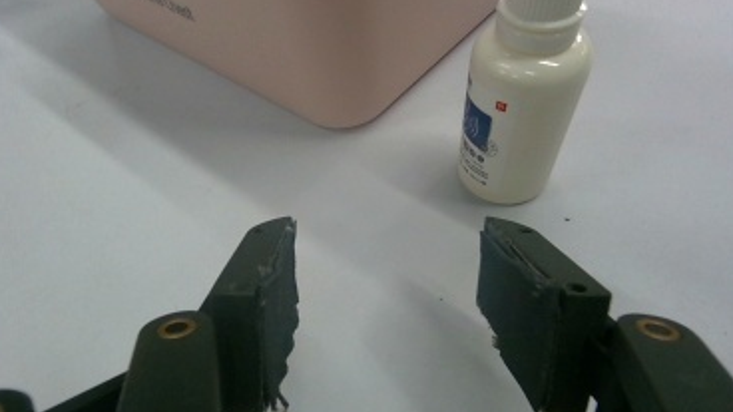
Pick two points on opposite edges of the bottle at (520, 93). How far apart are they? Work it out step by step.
Real size: about 3.0 cm
Edge pixels: (466, 88), (579, 100)
Size in the image = sqrt((579 - 466)^2 + (100 - 88)^2) = 114 px
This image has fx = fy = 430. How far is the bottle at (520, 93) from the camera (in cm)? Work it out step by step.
Distance from the camera = focal length * real size / size in the image = 430 * 3.0 / 114 = 11.3 cm
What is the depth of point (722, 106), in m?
0.160
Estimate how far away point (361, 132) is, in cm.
17.7
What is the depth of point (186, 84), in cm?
21.1
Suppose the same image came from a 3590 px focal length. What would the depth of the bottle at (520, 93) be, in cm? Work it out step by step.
Distance from the camera = focal length * real size / size in the image = 3590 * 3.0 / 114 = 94.5 cm
